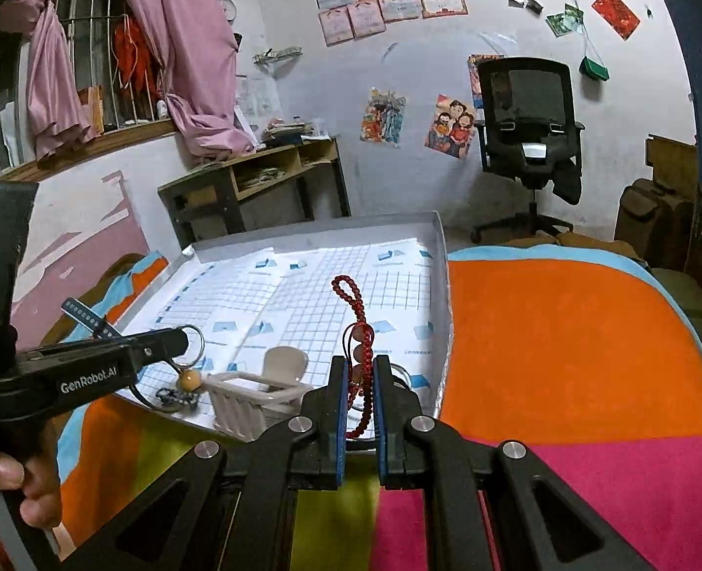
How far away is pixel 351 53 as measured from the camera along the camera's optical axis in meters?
1.547

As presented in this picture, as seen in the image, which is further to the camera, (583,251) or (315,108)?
(315,108)

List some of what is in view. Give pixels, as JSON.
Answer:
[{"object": "floppy red bead string", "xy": [368, 352]}]

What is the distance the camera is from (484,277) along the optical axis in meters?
0.262

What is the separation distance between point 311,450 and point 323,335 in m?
0.160

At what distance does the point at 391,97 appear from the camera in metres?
1.651

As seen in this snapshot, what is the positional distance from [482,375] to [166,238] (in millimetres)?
1268

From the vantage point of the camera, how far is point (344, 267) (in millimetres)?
300

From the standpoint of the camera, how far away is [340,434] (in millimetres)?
74

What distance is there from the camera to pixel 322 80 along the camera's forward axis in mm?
1694

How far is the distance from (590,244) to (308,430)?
0.495m

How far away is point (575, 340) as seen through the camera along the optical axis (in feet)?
0.578

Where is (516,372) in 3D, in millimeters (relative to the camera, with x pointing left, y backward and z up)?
(-110, -174, -57)

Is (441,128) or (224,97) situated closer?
(224,97)

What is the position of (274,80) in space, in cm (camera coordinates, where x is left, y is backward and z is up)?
(55.4, -175.7, 146.6)

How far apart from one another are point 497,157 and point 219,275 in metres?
1.413

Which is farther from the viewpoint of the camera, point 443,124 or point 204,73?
point 443,124

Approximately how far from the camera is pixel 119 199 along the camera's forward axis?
84.8 centimetres
